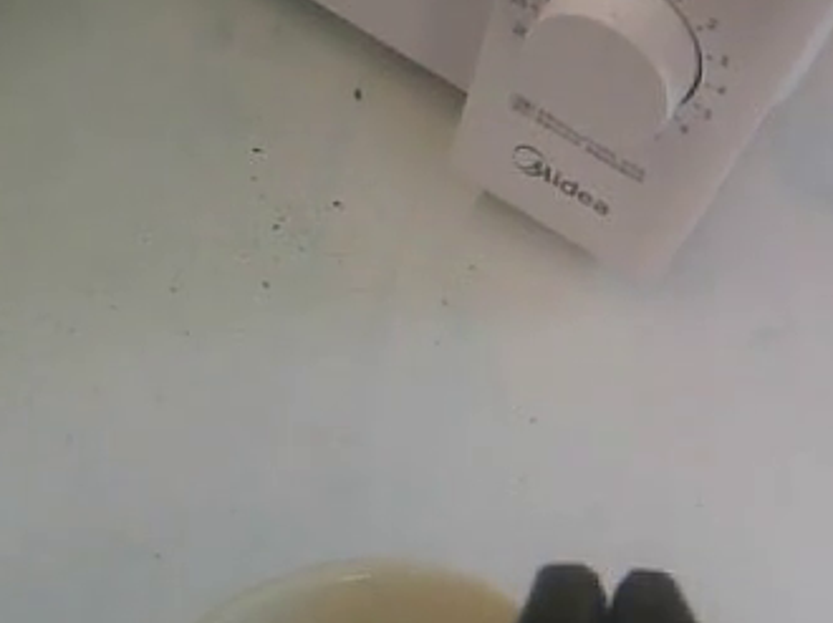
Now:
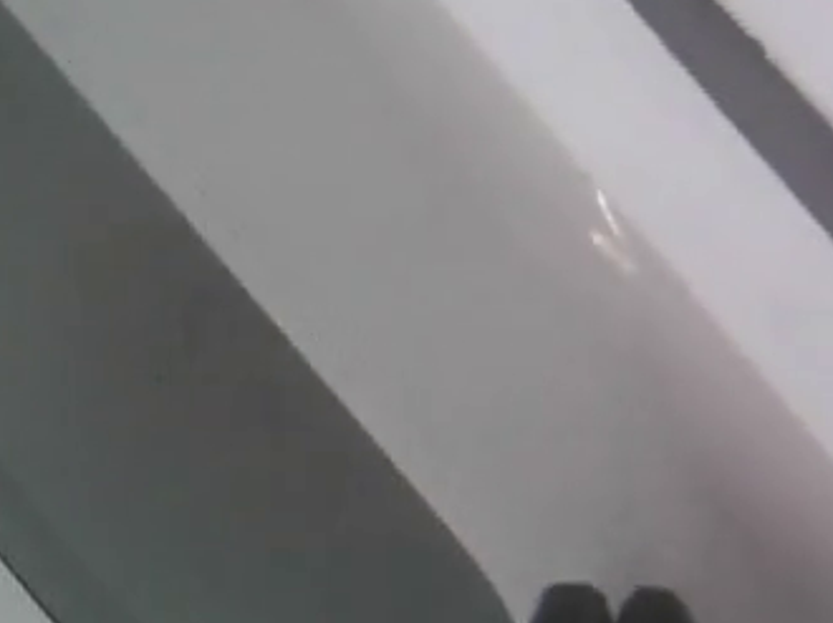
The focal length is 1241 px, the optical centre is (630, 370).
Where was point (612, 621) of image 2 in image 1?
on the gripper
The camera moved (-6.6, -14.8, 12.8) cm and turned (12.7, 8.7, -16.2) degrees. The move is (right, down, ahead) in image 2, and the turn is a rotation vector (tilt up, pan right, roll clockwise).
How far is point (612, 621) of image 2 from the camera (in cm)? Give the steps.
Match in image 1: it moves with the camera, so can't triangulate
Depth by eye ≈ 11.1 cm
